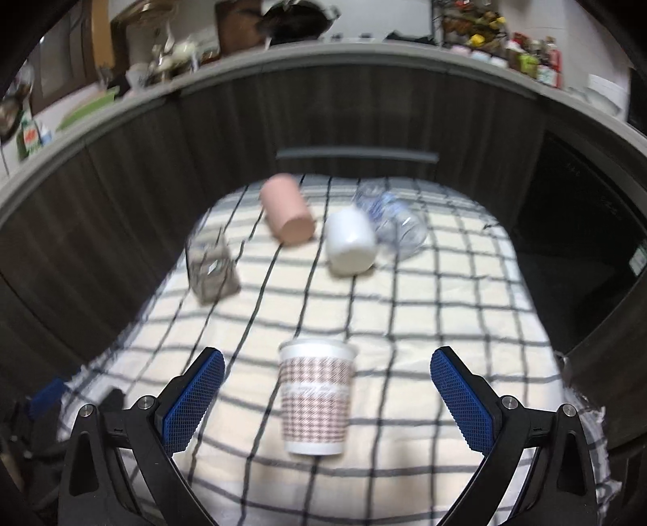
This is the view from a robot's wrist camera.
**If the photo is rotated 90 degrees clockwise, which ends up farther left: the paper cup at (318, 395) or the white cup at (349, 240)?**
the paper cup

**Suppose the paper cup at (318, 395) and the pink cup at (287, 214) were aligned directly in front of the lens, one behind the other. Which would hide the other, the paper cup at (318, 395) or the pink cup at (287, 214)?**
the paper cup

